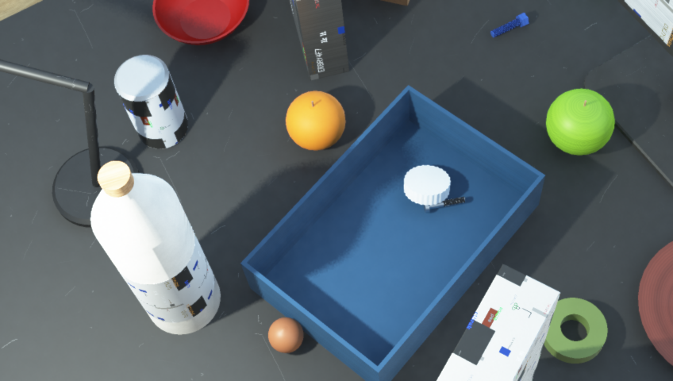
Straight-line distance, the bottle located at column 155, row 248 to the ball located at column 286, row 335: 0.22m.
From the lens, the bottle located at column 155, row 248 is about 0.99m away.
The camera sees the ball located at column 286, row 335 at a depth of 1.14m.
Relative to the camera, the bolt located at column 511, row 25 sits at a depth of 1.35m.
The point at column 151, row 70 sits 1.22m from the camera.
The camera is separated from the point at column 388, row 244 by 1.22m.
